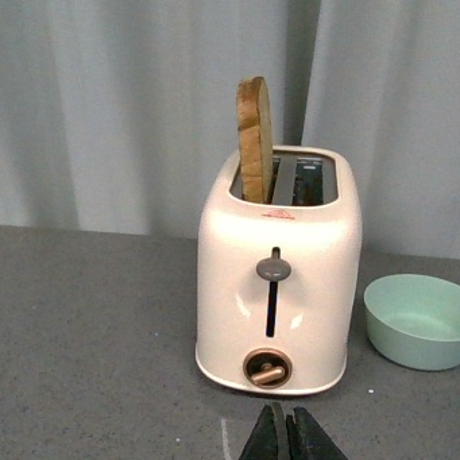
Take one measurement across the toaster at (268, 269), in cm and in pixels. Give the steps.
Physical size ≈ 12.0 cm
Opposite edges: (197, 267), (356, 273)
Apparent size = √((356 − 197)² + (273 − 267)²) = 159 px
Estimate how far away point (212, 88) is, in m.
0.622
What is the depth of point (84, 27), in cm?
59.7
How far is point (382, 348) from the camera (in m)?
0.508
